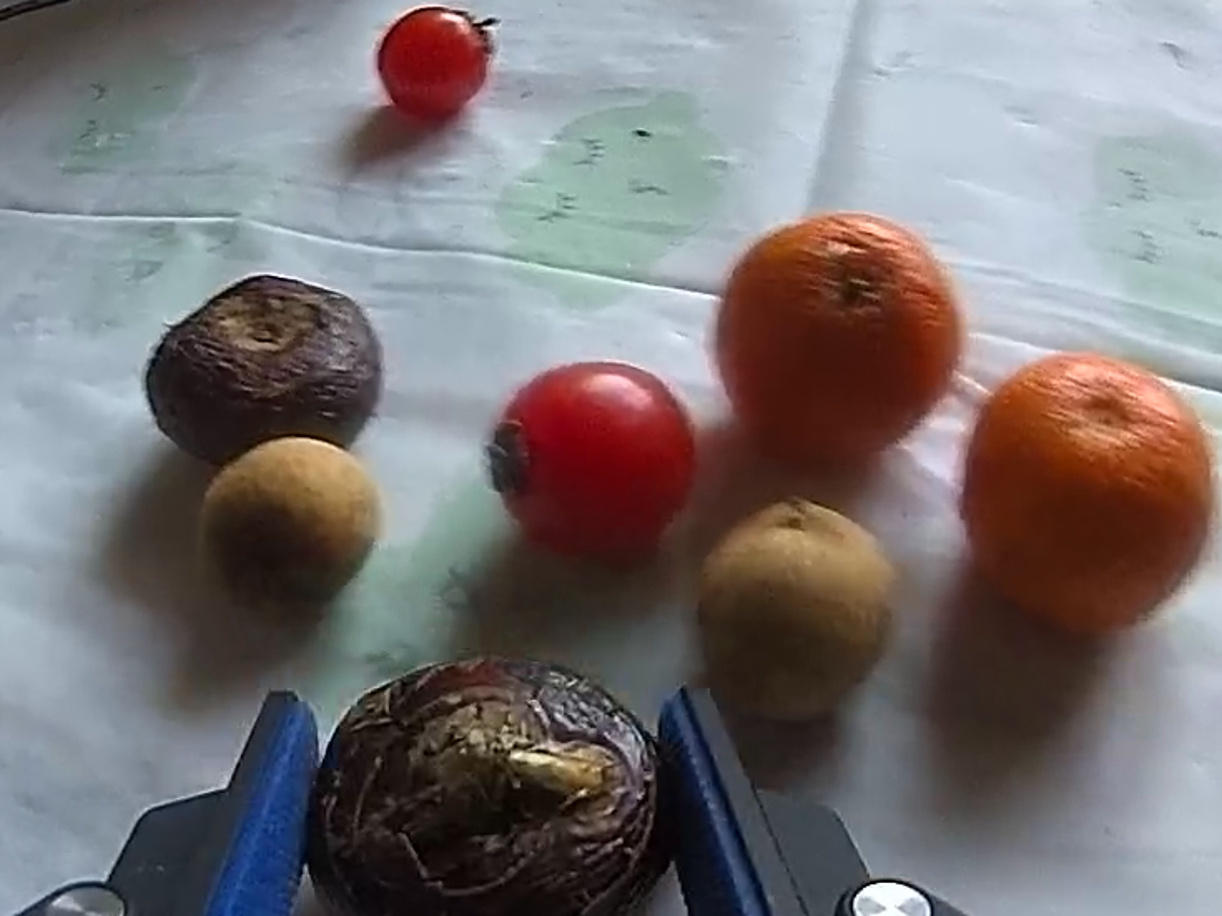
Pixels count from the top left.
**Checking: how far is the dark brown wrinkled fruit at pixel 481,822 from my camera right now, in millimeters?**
It's about 97 millimeters away.

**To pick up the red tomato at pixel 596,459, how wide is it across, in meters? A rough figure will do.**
Around 0.03 meters across.

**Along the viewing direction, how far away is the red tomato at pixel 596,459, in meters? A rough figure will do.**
The depth is 0.14 meters.

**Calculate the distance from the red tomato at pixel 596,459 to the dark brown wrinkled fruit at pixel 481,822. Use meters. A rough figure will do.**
About 0.06 meters, straight-line.

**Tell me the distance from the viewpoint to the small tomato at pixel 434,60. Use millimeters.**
About 227 millimeters.

